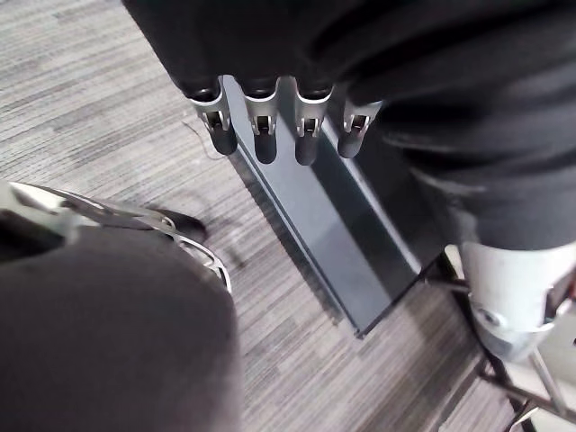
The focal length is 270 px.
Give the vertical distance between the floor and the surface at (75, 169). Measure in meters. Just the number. 0.000
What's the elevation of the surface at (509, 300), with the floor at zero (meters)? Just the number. 0.566
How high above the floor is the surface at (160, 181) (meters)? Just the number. 0.000
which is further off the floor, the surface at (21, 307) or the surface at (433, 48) surface at (433, 48)
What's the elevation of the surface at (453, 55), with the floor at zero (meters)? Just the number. 0.602
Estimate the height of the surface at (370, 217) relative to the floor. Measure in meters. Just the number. 0.153
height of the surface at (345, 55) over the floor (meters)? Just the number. 0.584
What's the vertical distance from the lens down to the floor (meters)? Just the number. 0.634
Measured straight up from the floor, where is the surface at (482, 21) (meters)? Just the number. 0.607
